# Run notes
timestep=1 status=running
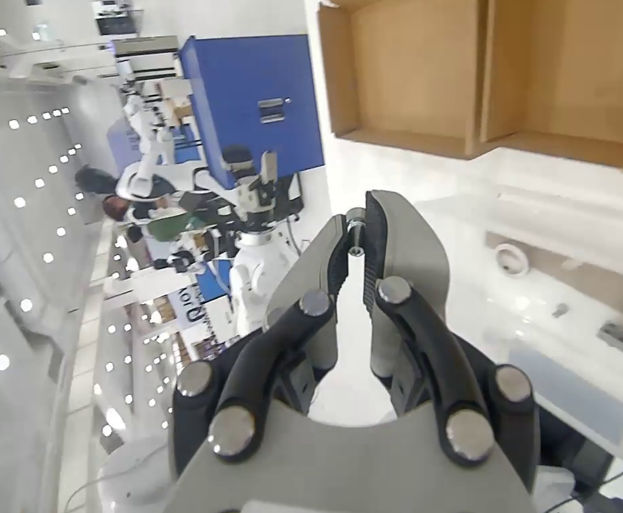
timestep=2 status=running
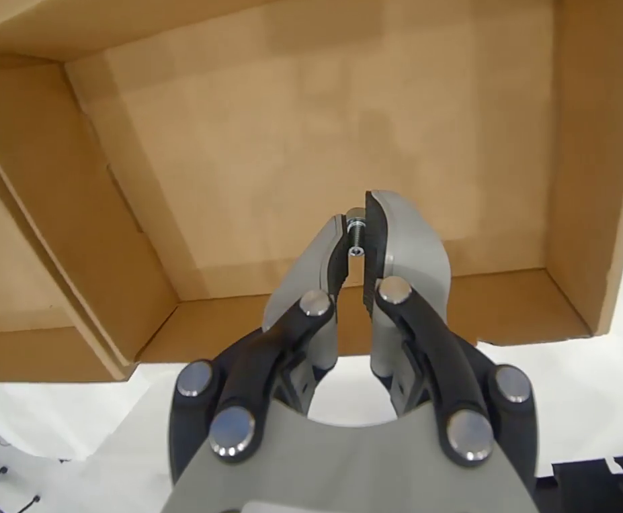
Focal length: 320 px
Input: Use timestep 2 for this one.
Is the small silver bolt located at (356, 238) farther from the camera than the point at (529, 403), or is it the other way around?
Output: the small silver bolt located at (356, 238)
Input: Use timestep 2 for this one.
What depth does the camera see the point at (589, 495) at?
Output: 73 cm
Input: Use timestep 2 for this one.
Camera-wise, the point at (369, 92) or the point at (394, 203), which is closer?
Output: the point at (394, 203)
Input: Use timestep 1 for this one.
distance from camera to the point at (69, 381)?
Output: 510 cm
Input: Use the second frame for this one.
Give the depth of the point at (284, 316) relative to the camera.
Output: 9 cm
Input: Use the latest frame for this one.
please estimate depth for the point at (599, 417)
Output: 30 cm
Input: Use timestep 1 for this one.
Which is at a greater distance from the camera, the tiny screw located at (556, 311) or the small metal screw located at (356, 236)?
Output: the tiny screw
